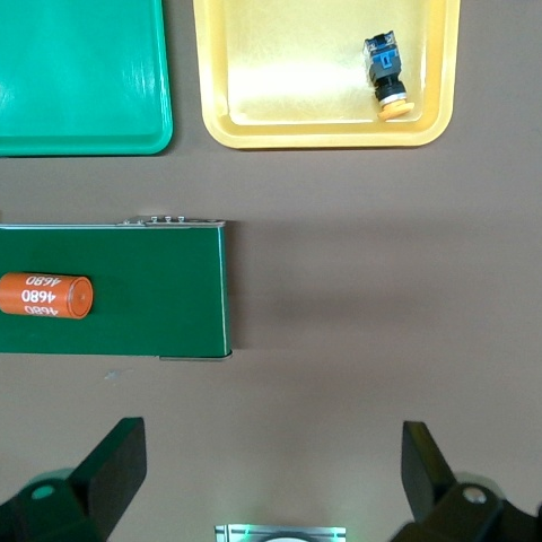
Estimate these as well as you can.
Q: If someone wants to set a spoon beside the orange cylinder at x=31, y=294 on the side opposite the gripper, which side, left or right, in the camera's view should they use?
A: left
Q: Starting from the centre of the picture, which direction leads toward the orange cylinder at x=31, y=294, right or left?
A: left
